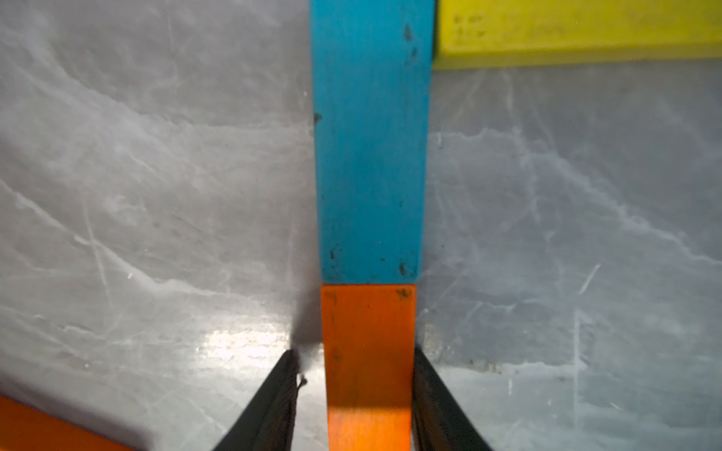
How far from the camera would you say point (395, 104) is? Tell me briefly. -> 2.5 in from the camera.
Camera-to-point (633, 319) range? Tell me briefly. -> About 3.6 in from the camera.
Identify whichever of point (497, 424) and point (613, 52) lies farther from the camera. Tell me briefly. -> point (497, 424)
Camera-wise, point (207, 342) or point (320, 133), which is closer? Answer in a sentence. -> The closer one is point (320, 133).
